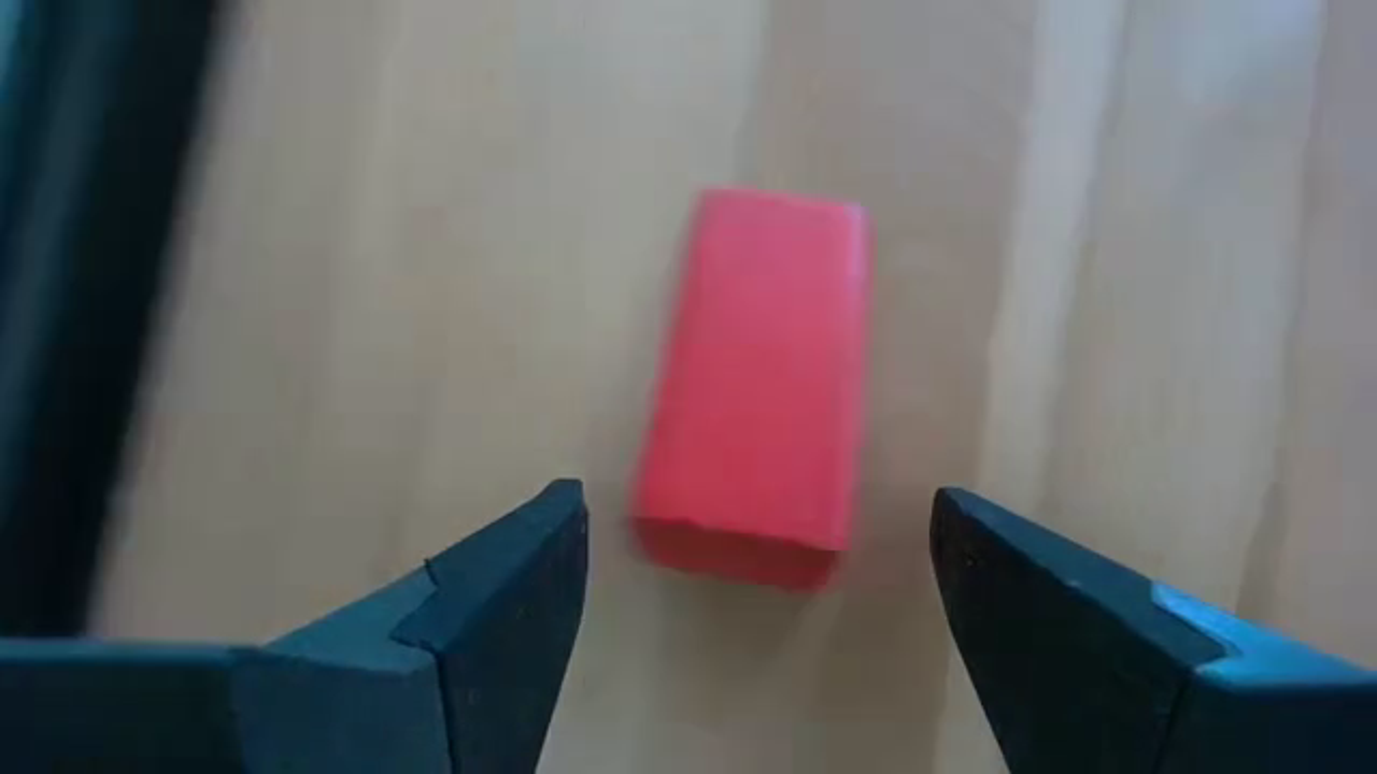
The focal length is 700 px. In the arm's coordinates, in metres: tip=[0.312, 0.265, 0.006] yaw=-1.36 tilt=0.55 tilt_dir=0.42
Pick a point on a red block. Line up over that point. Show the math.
Red block: pixel (758, 388)
Where the gripper would land: (758, 515)
Gap right in the picture ≈ 0.000 m
Gap up in the picture ≈ 0.018 m
Picture right, in the arm's axes = (cos(yaw), sin(yaw)) = (cos(-1.36), sin(-1.36)) = (0.209, -0.978)
Picture up, in the arm's axes = (-sin(yaw), cos(yaw)) = (0.978, 0.209)
Move = gap right * picture right + gap up * picture up = 0.000 * (0.209, -0.978) + 0.018 * (0.978, 0.209) = (0.018, 0.004) m
Target = tip + move = (0.312, 0.265) + (0.018, 0.004) = (0.330, 0.269) m
Length of the move = sqrt(0.018^2 + 0.004^2) = 0.018 m
Lined up to begin with (within 0.02 m)? 0.018 < 0.02, so yes
